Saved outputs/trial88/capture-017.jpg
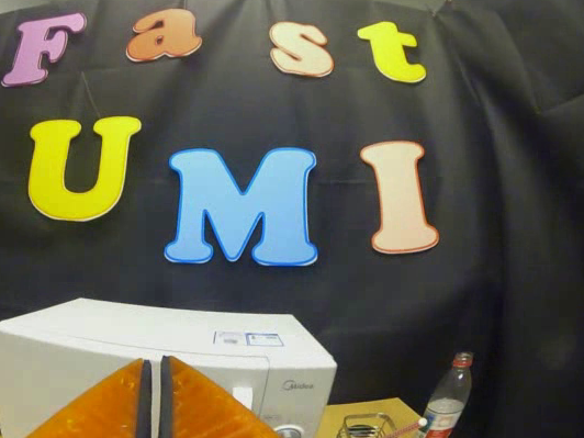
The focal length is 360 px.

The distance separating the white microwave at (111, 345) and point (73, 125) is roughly 74.7 centimetres.
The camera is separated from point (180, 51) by 89.3 centimetres.
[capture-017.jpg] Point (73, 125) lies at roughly 78.7 centimetres from the camera.
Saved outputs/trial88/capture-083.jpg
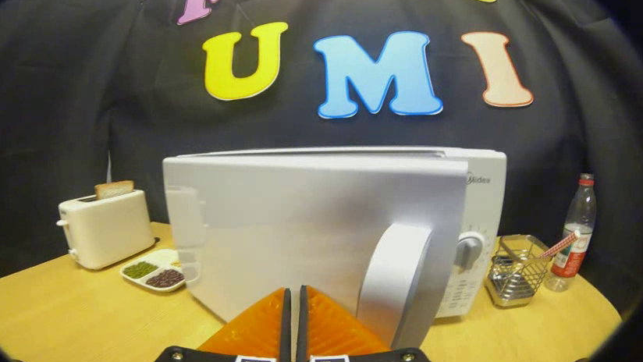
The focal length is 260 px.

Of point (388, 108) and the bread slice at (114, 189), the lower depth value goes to the bread slice at (114, 189).
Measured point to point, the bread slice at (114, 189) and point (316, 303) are 54.5 centimetres apart.
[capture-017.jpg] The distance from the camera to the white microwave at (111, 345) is 32.4 centimetres.
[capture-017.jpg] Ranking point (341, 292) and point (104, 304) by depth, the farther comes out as point (341, 292).
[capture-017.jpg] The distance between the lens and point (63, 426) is 7.2 centimetres.
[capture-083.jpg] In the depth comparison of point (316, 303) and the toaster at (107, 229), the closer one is point (316, 303).
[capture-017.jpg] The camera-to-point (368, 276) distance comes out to 77.8 centimetres.
